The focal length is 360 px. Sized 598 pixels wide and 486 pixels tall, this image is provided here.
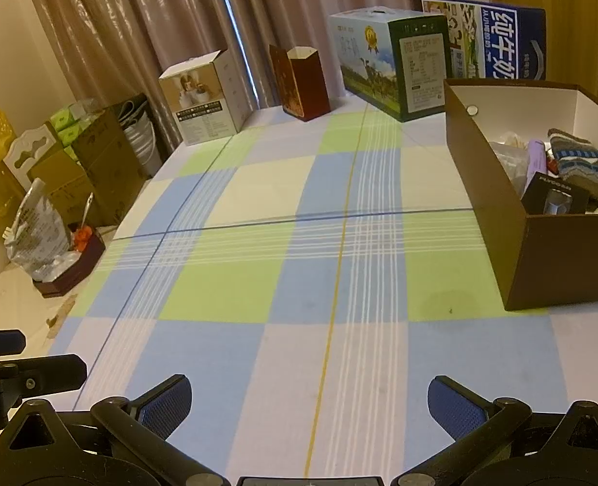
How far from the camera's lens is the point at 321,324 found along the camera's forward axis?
1.167 ft

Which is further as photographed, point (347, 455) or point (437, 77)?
point (437, 77)

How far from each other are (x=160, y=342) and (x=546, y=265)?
0.407 metres

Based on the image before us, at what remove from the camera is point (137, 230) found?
59.2 centimetres

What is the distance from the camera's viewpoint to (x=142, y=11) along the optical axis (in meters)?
1.324

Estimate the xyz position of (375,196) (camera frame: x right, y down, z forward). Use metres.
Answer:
(0.105, -0.065, 0.492)

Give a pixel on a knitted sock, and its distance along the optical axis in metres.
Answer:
[587, 160], 0.380 metres

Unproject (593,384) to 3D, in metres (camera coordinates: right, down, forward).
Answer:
(0.260, 0.114, 0.222)

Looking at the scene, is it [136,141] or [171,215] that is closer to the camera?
[171,215]

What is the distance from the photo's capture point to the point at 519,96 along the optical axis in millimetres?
462

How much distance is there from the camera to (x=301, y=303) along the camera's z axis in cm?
38.2

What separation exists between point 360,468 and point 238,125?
2.395 feet

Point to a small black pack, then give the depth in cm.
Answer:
(552, 193), 34.9 cm

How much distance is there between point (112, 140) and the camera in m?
1.313

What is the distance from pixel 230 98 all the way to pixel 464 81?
48.6cm

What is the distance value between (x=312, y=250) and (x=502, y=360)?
25.5 cm

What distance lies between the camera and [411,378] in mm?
285

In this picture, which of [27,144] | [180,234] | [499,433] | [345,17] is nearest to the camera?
[499,433]

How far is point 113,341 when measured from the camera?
409 millimetres
